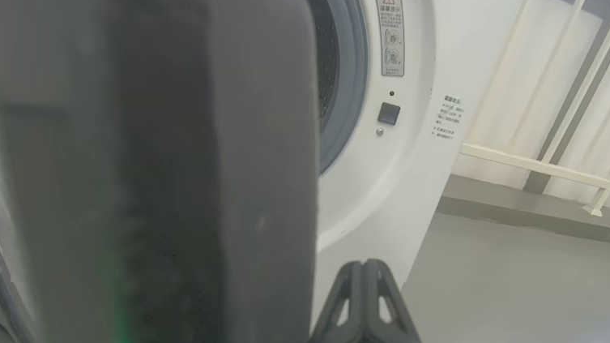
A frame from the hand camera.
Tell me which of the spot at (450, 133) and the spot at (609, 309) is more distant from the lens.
the spot at (609, 309)
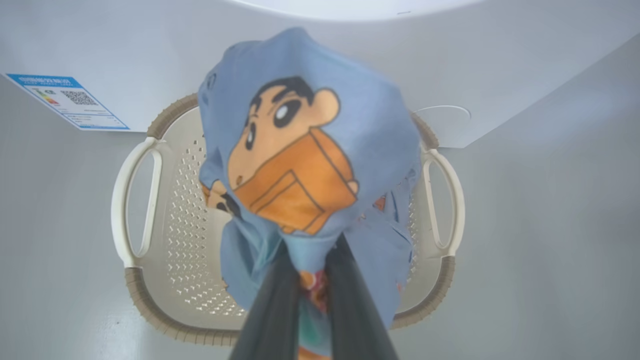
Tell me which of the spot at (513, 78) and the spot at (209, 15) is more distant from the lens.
the spot at (513, 78)
